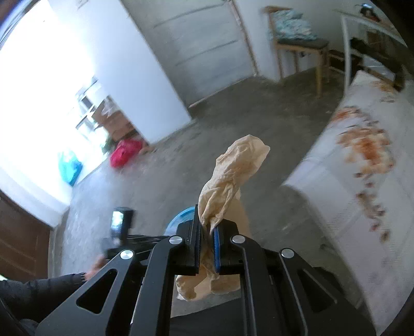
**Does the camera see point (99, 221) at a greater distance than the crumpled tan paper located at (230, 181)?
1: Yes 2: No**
1

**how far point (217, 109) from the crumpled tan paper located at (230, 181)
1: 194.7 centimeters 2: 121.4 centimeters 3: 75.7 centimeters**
2

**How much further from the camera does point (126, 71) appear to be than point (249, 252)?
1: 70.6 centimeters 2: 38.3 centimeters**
1

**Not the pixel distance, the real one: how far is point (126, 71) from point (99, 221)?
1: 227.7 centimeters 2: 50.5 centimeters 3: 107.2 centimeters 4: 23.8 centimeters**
3

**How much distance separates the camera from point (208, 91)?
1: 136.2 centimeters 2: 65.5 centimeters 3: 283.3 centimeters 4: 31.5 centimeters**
1

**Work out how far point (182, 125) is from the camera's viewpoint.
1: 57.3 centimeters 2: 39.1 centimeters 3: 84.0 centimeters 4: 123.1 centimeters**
4

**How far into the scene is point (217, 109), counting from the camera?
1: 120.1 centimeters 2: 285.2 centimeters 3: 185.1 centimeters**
1

